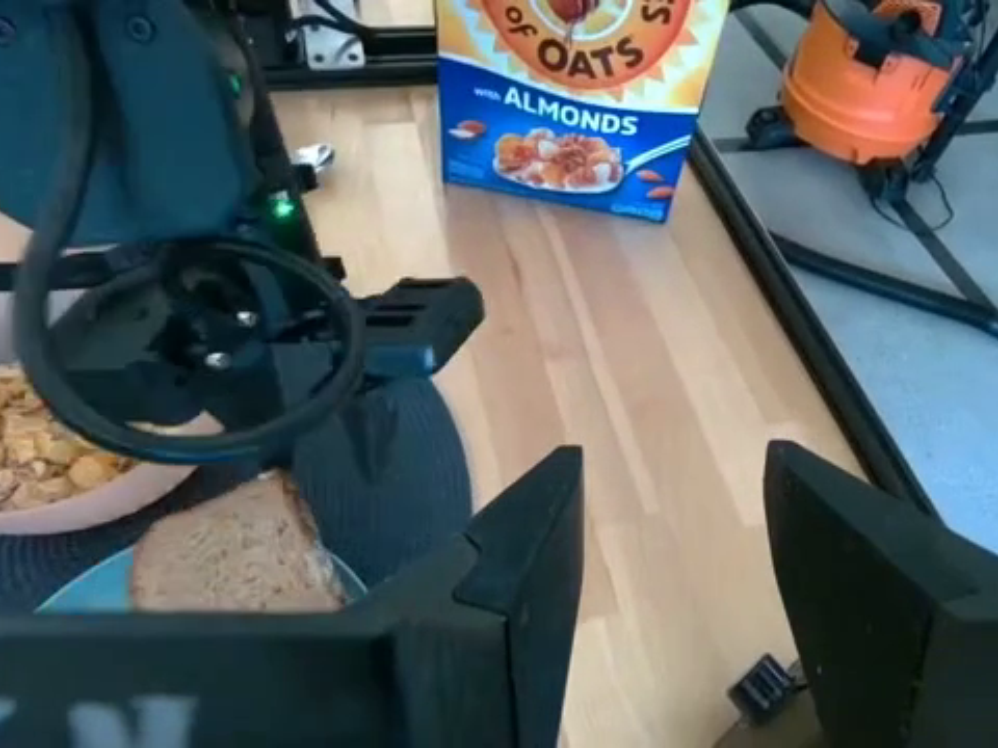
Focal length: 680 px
Operator: Measure the gap from the fingertips to the box at (x=572, y=75).
Robot: 43.1 centimeters
